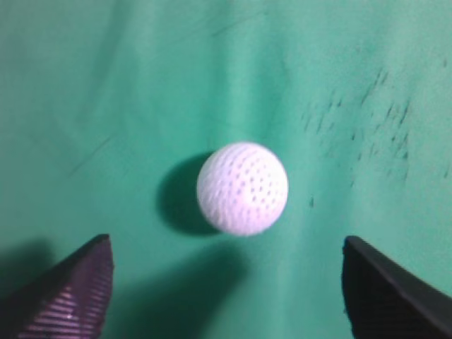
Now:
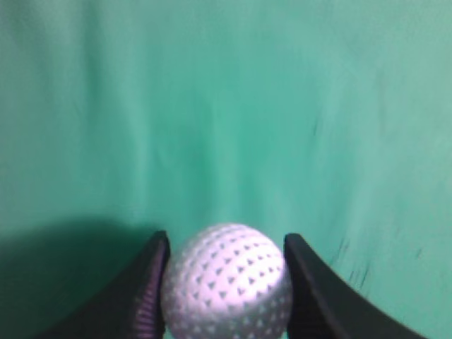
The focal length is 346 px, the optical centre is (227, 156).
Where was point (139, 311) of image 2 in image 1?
on the gripper
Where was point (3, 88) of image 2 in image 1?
out of view
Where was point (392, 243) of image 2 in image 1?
[424, 103]
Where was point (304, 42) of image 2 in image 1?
out of view
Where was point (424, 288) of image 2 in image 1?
out of view
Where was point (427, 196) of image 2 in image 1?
out of view
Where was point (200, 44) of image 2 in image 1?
out of view
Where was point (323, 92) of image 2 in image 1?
out of view
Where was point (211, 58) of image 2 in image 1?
out of view
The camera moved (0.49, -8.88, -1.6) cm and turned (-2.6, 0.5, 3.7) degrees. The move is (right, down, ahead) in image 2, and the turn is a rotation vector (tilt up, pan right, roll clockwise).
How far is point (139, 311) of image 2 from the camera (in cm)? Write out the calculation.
Same point in image 1: it moves with the camera, so can't triangulate
Depth by eye ≈ 7.3 cm
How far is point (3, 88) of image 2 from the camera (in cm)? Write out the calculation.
Same point in image 1: out of view, so can't triangulate
Depth by eye ≈ 18.3 cm
